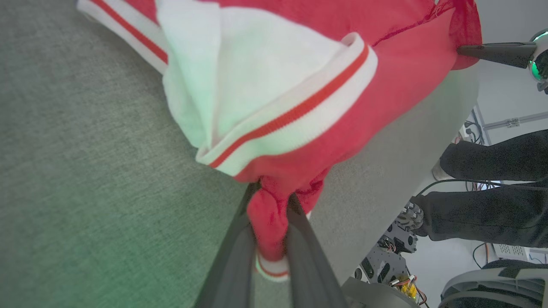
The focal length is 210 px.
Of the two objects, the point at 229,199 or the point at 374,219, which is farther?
the point at 374,219

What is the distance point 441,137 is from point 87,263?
0.36 meters

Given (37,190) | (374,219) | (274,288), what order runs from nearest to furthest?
1. (37,190)
2. (274,288)
3. (374,219)

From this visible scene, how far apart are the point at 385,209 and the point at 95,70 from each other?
0.767 feet

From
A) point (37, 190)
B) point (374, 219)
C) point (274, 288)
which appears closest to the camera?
point (37, 190)

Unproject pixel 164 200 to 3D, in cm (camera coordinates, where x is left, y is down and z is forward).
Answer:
(5.4, 2.7, 10.4)

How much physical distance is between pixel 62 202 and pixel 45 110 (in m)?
0.04

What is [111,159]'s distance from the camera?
0.10 meters

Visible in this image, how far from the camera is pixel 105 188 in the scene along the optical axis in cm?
9.4

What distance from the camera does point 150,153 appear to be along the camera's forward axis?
10.3cm

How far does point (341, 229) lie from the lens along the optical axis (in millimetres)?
166

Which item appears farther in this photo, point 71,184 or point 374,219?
point 374,219

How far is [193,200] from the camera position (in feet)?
0.36

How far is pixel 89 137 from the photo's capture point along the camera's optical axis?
3.67 inches

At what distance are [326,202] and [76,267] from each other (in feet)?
0.48

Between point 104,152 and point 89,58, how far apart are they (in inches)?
1.78

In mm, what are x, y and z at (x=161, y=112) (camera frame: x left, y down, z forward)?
(57, -17, 108)

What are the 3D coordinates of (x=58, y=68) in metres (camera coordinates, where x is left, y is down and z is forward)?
(0.097, -0.035, 0.091)

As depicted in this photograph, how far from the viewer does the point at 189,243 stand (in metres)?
0.11

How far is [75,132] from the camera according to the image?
0.298ft

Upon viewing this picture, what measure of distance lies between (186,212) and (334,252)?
117 mm

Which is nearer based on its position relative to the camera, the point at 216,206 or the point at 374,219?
the point at 216,206

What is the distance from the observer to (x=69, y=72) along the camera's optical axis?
0.09 meters
